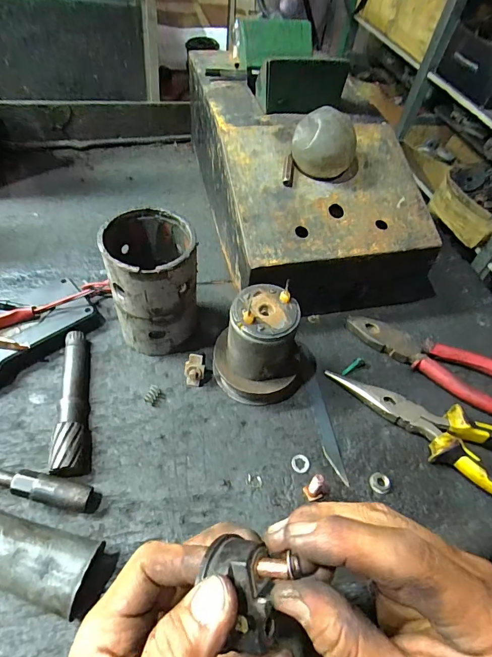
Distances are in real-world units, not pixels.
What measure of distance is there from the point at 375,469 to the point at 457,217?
48.03 inches

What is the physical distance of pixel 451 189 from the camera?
125.9 cm

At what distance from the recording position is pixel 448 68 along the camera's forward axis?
1330 millimetres

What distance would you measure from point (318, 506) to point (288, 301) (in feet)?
0.478

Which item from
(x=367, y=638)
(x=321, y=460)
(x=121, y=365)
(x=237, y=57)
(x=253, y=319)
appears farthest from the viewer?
(x=237, y=57)

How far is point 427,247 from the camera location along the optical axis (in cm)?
34.8

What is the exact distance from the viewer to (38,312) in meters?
0.331

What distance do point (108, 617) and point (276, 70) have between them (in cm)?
42.8

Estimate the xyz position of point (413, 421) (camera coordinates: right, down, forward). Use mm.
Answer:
(135, 74, 314)

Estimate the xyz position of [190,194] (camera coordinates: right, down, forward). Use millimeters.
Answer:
(-72, -173, 503)

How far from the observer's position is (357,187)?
0.365m

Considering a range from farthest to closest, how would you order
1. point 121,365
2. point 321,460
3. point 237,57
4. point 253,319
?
point 237,57, point 121,365, point 321,460, point 253,319

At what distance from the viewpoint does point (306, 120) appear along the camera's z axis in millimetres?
351

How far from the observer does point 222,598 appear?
16.0cm

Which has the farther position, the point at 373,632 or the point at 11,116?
the point at 11,116

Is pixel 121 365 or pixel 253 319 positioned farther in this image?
pixel 121 365

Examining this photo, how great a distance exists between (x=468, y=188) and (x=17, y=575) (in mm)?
1440

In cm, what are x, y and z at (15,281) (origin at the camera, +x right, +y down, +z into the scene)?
(-22.7, -4.6, 38.6)

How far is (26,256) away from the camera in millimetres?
409

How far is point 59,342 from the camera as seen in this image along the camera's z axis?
0.339 metres

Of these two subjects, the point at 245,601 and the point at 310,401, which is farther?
the point at 310,401

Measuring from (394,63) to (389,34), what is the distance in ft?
0.446

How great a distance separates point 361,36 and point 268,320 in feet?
7.019
